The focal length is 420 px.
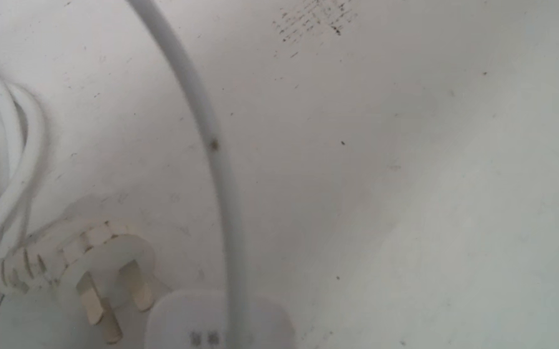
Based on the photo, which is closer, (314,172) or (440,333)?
(440,333)

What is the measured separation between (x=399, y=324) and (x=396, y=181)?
55mm

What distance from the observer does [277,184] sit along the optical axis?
184 millimetres

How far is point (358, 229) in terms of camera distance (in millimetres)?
180

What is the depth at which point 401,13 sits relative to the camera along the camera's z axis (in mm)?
234

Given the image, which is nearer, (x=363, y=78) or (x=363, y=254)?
(x=363, y=254)

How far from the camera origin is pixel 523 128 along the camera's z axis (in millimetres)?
211

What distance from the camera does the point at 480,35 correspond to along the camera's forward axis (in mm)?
233

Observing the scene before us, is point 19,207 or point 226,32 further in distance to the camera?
point 226,32

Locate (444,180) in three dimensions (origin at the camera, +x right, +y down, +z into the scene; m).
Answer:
(0.069, 0.001, 0.195)

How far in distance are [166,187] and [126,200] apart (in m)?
0.02

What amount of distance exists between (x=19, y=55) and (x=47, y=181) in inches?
2.87

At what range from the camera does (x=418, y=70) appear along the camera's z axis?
0.22 metres

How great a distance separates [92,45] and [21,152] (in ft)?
0.21

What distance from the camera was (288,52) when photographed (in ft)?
0.71

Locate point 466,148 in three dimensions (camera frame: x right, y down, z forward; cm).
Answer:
(8.2, -1.2, 20.2)

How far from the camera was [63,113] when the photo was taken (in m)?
0.19

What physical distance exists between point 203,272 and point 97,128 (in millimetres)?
80

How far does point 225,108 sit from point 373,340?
10.9 centimetres

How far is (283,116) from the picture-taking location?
0.652 feet

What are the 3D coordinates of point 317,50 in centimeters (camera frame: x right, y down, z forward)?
(1.9, -6.1, 21.8)
